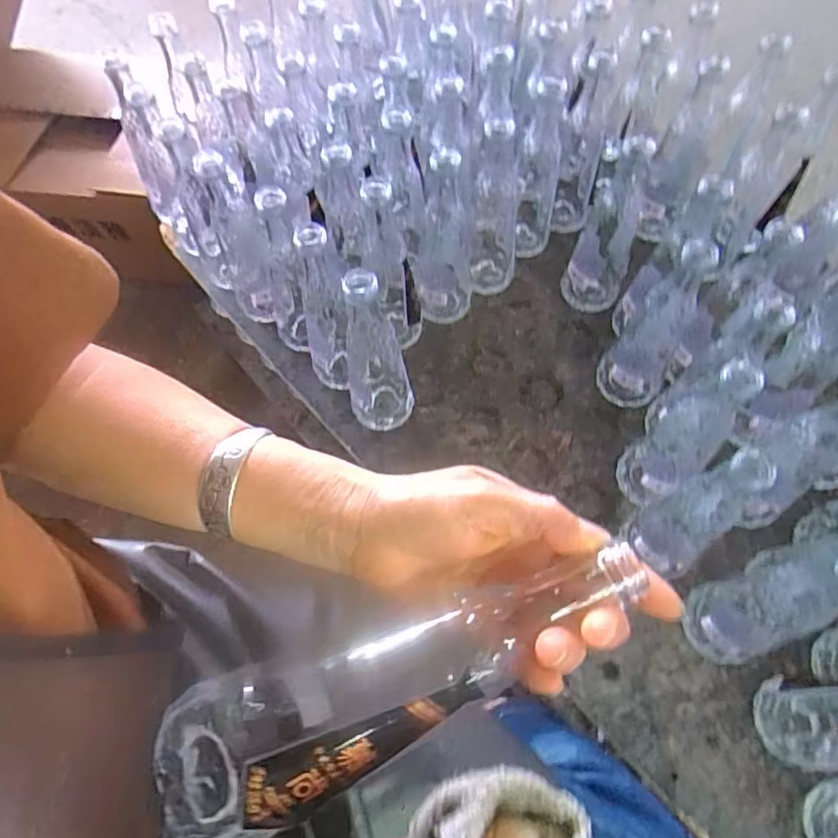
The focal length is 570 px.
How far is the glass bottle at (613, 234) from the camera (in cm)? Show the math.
Endpoints: (643, 135), (581, 311)
Real span ≈ 20.7 cm
Span in the image = √((643 − 581)² + (311 − 135)²) = 187 px
Depth = focal length × real span / span in the image = 570 × 20.7 / 187 = 63.1 cm
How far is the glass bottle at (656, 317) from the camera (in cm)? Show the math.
Endpoints: (715, 246), (611, 403)
Real span ≈ 18.5 cm
Span in the image = √((715 − 611)² + (403 − 246)²) = 188 px
Depth = focal length × real span / span in the image = 570 × 18.5 / 188 = 56.1 cm
